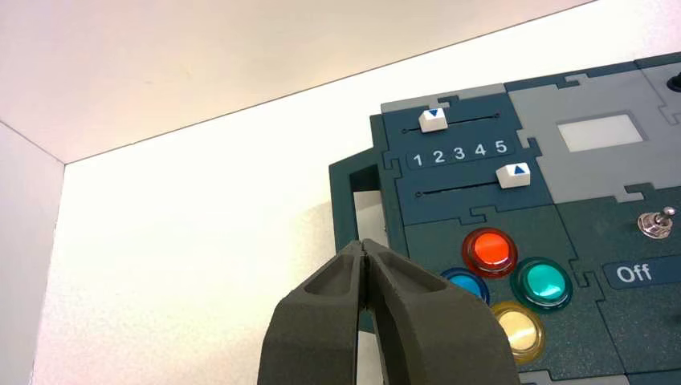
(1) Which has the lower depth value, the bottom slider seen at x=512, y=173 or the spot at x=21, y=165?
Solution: The bottom slider seen at x=512, y=173.
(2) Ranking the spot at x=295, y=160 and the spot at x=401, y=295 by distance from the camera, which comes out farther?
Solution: The spot at x=295, y=160.
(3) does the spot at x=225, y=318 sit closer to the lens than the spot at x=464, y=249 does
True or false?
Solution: False.
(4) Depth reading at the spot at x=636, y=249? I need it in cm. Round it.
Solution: 21 centimeters.
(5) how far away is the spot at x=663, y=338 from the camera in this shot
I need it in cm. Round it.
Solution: 18 centimeters.
